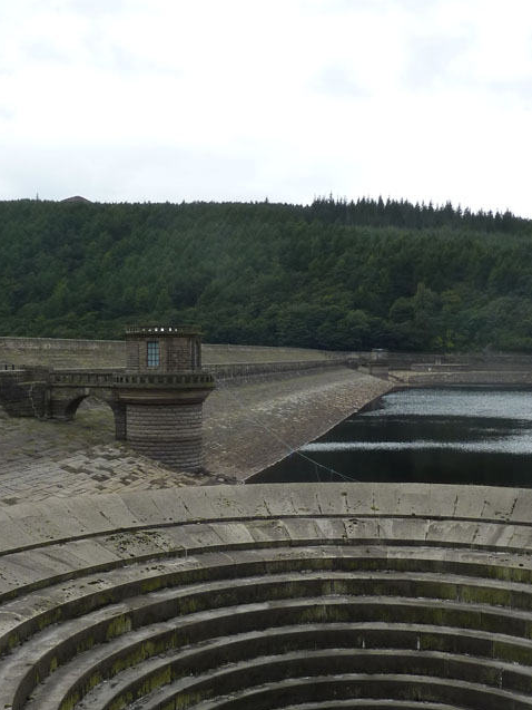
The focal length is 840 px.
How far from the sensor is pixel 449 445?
2409 inches

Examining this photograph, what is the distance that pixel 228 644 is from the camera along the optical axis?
12.5m

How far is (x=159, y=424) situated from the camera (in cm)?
4162

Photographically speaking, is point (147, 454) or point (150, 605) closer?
point (150, 605)

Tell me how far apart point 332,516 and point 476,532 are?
2705 mm

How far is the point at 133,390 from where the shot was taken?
136 feet

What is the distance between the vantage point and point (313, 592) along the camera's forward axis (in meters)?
13.8

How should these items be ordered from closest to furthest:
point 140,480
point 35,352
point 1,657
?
point 1,657
point 140,480
point 35,352

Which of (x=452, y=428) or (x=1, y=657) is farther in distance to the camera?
(x=452, y=428)

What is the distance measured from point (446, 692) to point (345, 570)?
2616 mm

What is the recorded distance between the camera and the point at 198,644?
40.9 feet

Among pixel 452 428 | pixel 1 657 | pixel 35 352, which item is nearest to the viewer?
pixel 1 657

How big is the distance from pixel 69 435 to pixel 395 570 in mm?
29486

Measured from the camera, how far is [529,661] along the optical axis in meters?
12.4

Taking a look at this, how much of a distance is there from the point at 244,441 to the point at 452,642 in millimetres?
40259

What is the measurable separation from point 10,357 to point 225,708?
42038 mm

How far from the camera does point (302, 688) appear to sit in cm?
1269

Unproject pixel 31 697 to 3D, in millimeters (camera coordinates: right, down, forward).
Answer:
(-2798, 4083, 9767)

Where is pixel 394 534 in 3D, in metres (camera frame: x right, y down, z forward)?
(2.36, 3.30, 15.12)

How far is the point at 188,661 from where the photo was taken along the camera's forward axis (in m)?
12.0

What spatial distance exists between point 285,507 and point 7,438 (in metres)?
23.5

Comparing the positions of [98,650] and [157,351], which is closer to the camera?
[98,650]

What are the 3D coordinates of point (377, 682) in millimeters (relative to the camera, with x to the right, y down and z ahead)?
(1783, 5219, 12959)
